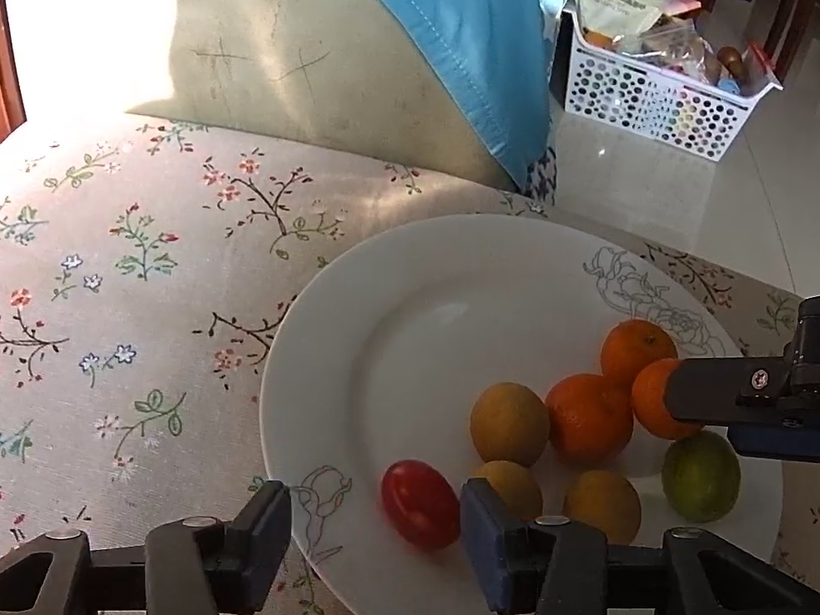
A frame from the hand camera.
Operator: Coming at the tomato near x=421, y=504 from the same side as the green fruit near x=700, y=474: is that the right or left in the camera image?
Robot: right
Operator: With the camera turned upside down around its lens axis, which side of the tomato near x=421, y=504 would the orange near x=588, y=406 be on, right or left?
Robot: left
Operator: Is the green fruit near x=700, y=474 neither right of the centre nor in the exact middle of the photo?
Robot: no
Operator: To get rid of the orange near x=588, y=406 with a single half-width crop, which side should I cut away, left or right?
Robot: right
